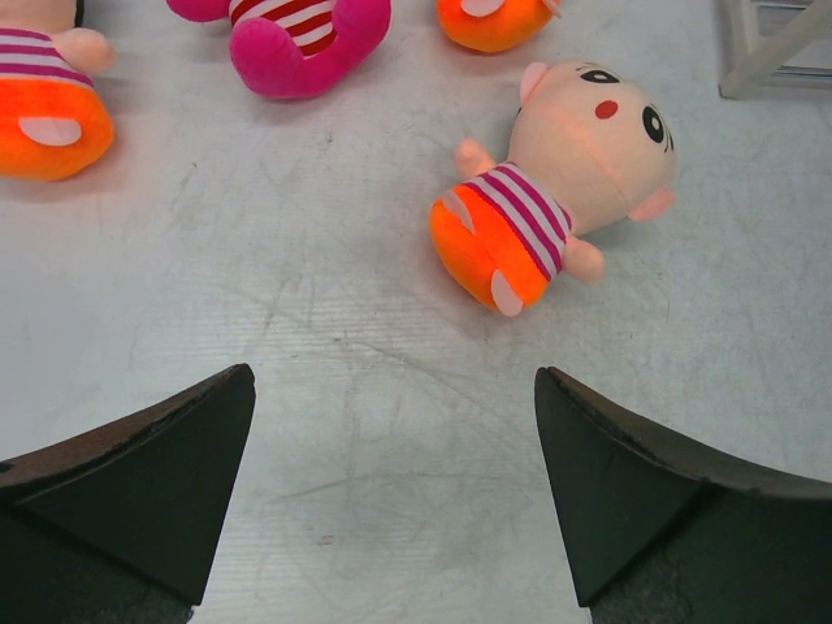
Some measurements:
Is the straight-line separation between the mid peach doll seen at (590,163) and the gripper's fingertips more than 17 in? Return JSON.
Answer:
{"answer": false}
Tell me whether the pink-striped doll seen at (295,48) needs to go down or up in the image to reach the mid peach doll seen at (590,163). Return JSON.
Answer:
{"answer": "down"}
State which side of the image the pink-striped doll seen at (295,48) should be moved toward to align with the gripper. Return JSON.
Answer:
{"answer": "right"}
